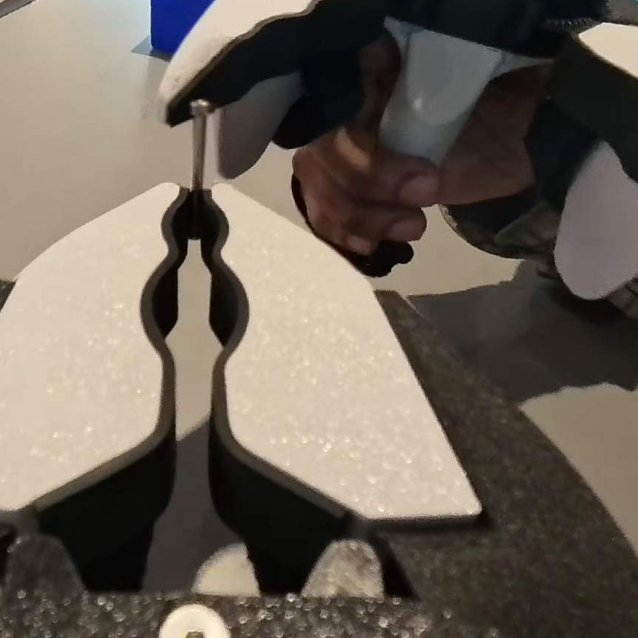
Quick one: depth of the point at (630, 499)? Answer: 300mm
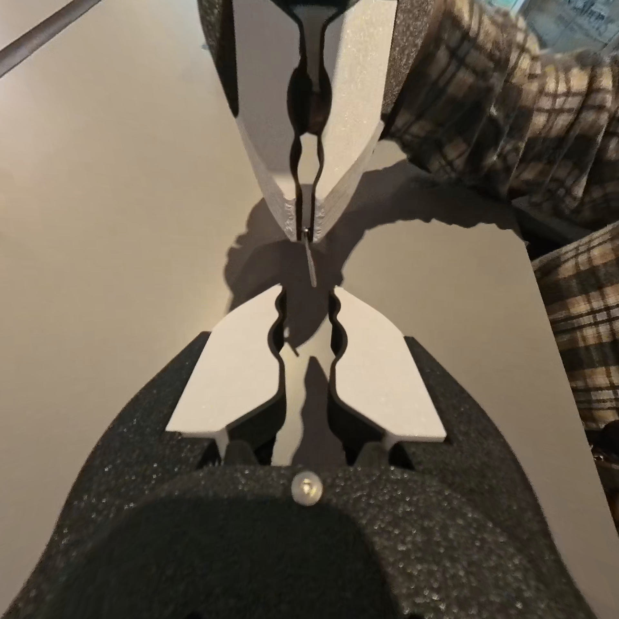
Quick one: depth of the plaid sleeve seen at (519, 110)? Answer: 222mm
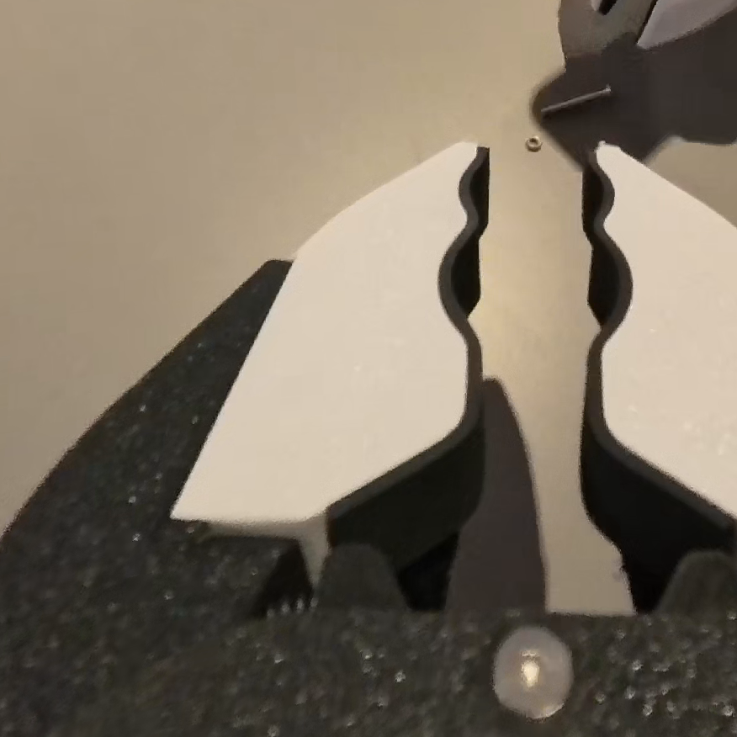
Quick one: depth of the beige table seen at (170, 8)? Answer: 243mm
